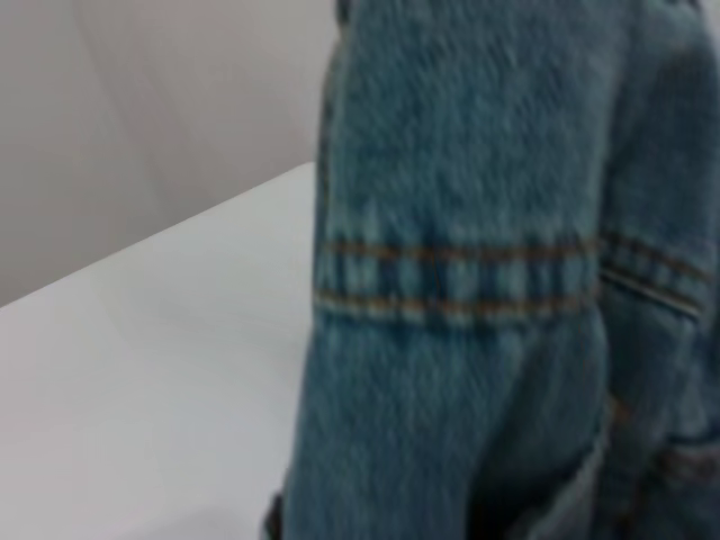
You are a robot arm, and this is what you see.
depth check: the spot at pixel (x=306, y=57) vs the spot at pixel (x=56, y=374), which is farther Answer: The spot at pixel (x=306, y=57), I'd say.
How far away from the viewer does the spot at pixel (x=260, y=50) sit? Answer: 69.5cm.
how about the spot at pixel (x=150, y=431), is it farther than 80cm from the camera Answer: Nope.
What's the distance to the spot at pixel (x=226, y=357) from the camera position? Answer: The camera is 45.4cm from the spot at pixel (x=226, y=357).
How far away from the viewer does the spot at pixel (x=257, y=126) sit? Answer: It's roughly 78.9cm from the lens.
